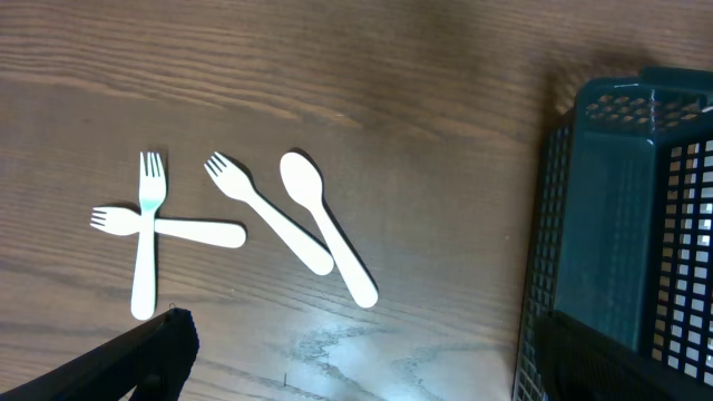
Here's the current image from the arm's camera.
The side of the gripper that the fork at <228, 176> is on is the left.
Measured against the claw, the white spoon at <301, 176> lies left.
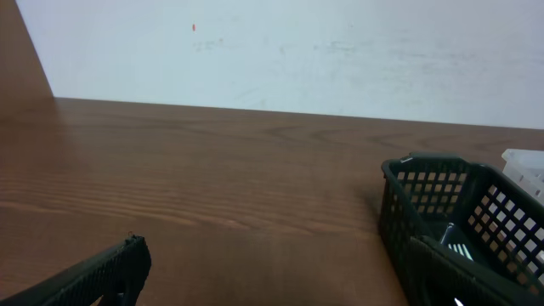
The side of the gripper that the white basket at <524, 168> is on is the right.
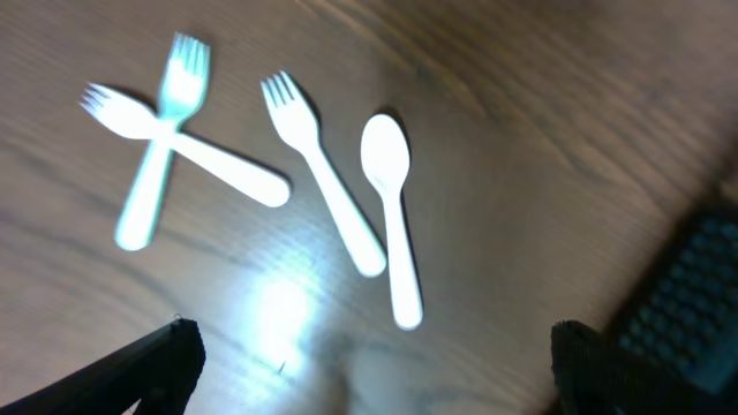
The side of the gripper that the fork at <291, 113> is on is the left.
